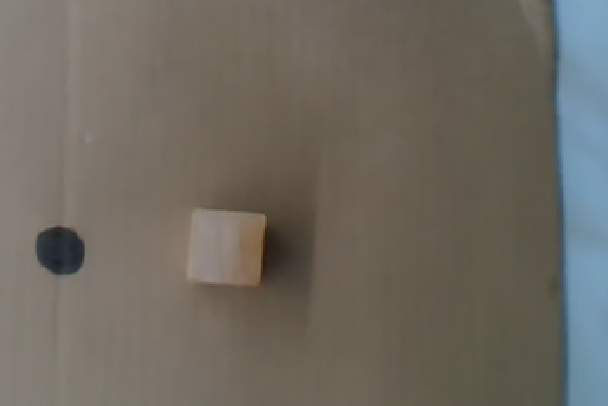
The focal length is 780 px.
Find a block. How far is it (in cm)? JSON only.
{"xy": [227, 232], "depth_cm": 32.0}
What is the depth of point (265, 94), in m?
0.353
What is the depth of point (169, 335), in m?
0.340
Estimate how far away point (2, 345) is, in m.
0.333
